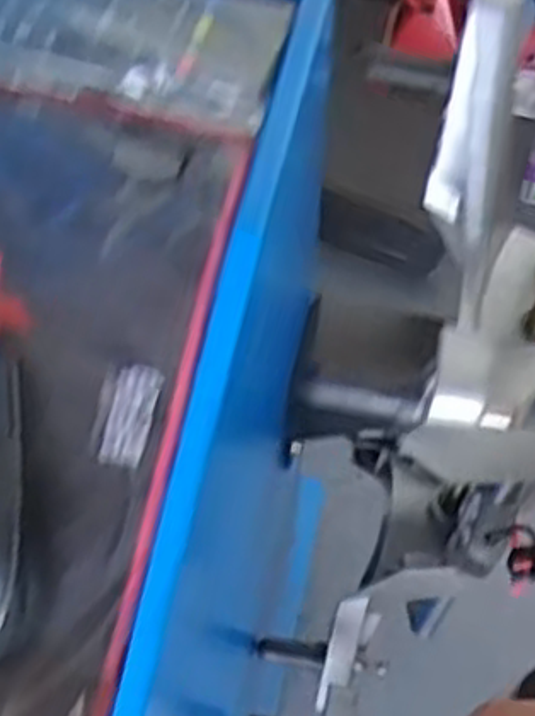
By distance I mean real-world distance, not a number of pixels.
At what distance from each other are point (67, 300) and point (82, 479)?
0.223 feet

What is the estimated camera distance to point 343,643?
69.2cm

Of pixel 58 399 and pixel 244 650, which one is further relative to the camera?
pixel 244 650

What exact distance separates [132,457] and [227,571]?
0.364m

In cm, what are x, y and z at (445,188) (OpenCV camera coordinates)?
(9.2, -8.6, 56.4)

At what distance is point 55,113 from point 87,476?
0.150 metres

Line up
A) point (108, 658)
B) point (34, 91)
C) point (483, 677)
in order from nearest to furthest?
point (108, 658)
point (34, 91)
point (483, 677)

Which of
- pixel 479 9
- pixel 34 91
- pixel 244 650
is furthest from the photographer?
pixel 244 650

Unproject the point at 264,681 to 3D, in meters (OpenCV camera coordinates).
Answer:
(-0.002, 0.217, 0.703)

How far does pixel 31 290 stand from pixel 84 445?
6.4 cm

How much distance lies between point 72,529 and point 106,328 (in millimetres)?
75

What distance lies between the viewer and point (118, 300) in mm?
403

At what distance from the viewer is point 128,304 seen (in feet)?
1.320

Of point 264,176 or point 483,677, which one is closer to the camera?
point 264,176

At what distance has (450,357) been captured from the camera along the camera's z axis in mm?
403

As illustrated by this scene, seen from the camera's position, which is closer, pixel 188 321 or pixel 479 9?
pixel 188 321

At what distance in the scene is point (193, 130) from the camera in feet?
1.408

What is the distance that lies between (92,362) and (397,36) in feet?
4.569

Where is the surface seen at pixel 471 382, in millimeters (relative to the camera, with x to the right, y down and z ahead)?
(76, 9, 400)

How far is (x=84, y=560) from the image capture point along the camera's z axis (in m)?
0.371

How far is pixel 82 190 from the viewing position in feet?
1.401

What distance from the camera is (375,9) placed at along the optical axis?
5.828ft

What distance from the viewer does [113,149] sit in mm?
432
